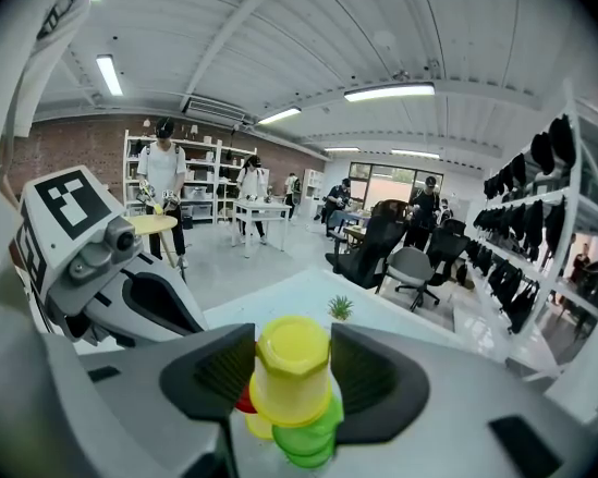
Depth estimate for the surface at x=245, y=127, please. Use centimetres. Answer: 364.8 centimetres
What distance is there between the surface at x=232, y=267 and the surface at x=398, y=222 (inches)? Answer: 78.0 inches
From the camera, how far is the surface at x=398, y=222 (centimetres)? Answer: 120.1 centimetres
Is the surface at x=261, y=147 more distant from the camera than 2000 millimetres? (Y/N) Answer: Y
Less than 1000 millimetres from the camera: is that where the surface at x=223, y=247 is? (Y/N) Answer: N
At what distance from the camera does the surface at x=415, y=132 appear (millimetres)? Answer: 2837 millimetres
